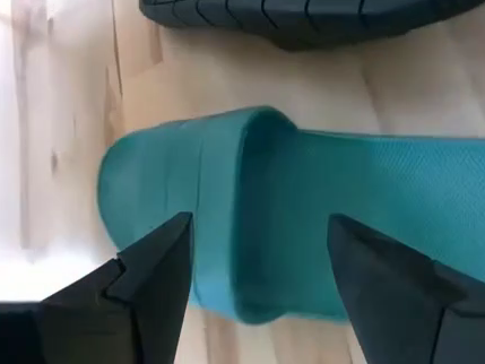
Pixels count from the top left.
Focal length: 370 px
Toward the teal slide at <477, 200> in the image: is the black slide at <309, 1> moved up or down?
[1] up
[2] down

2

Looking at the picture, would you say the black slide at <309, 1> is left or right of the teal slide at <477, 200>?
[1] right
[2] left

2

